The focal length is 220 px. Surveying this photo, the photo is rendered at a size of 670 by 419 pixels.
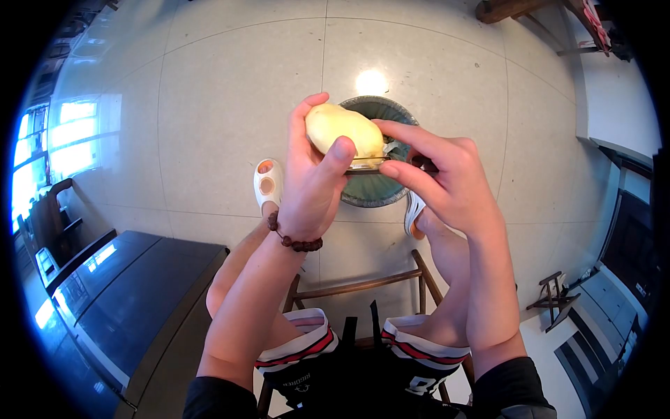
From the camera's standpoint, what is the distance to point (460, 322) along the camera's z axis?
0.292m

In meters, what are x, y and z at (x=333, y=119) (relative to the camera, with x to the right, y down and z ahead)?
(-0.006, -0.079, 0.188)

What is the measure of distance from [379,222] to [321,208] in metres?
0.670

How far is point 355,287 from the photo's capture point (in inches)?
30.04

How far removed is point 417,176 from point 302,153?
111mm

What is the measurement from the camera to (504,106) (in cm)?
63.9

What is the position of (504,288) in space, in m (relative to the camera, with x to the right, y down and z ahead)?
(0.206, 0.105, 0.196)

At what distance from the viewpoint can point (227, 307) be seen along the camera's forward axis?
22.1cm

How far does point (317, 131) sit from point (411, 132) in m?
0.087

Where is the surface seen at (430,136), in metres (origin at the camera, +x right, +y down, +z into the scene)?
(0.078, -0.059, 0.169)

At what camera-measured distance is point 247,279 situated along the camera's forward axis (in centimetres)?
21.5

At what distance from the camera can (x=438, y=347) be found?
0.316 metres

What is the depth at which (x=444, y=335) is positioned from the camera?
1.021 ft

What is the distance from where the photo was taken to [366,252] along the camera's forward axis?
34.28 inches

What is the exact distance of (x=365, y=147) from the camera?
0.594ft

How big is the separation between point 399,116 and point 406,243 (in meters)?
0.556

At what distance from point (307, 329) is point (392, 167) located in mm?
515
